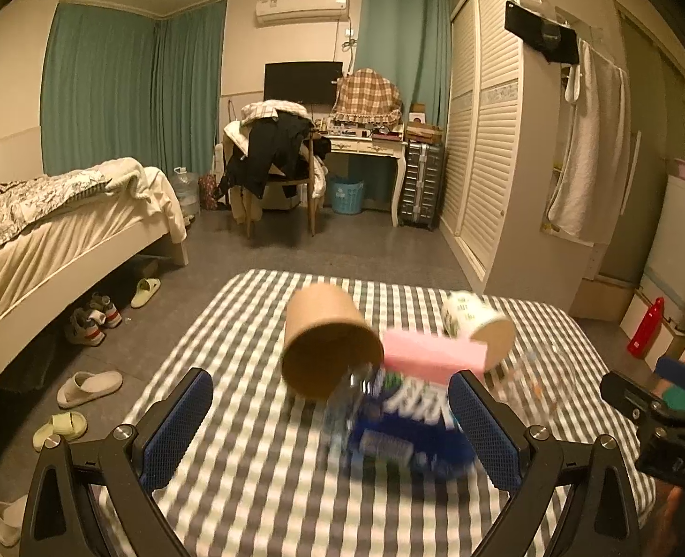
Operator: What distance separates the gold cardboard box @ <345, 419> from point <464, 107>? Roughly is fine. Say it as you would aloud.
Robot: not in frame
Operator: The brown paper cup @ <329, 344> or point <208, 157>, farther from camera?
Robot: point <208, 157>
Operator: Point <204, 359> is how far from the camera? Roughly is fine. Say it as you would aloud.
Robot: one foot
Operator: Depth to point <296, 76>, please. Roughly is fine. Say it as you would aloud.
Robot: seven feet
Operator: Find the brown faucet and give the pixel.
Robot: can't see any brown faucet
